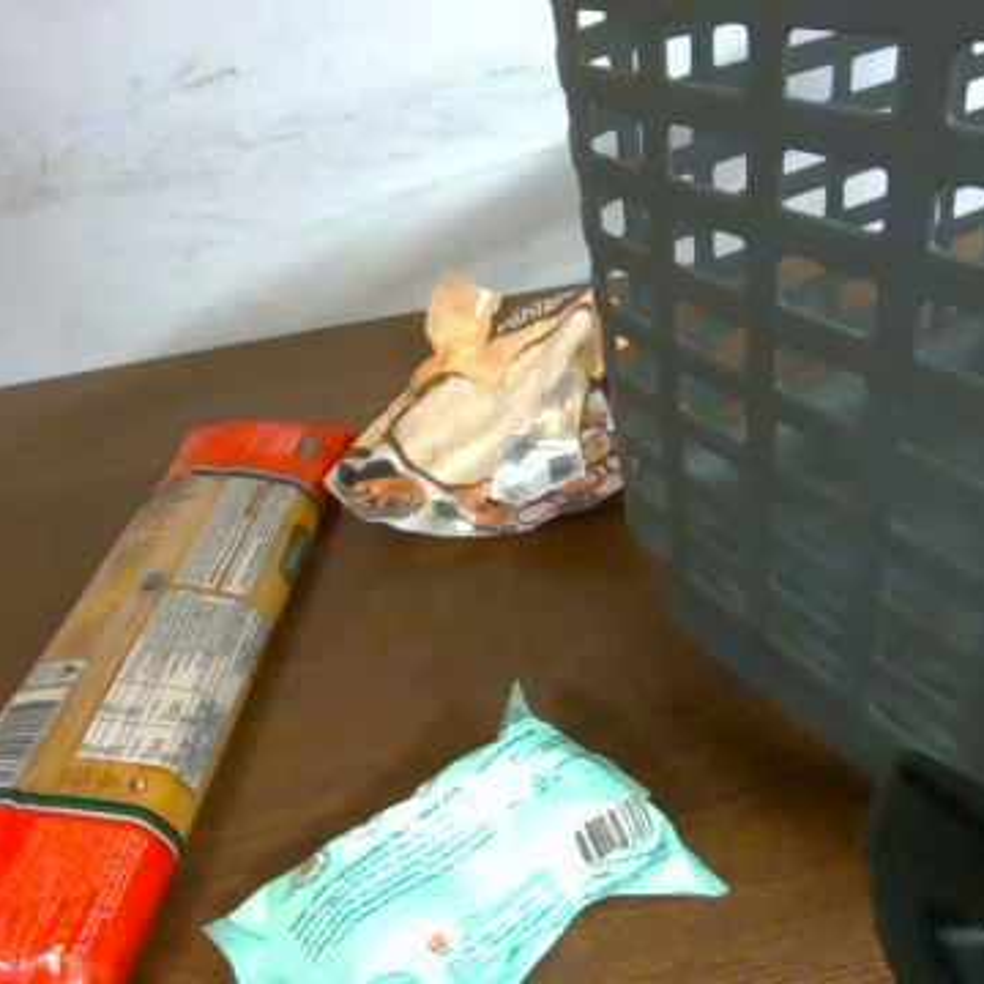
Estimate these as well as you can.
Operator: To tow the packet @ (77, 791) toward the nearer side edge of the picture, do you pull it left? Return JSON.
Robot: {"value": "yes"}
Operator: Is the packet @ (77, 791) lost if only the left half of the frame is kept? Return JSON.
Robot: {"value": "no"}
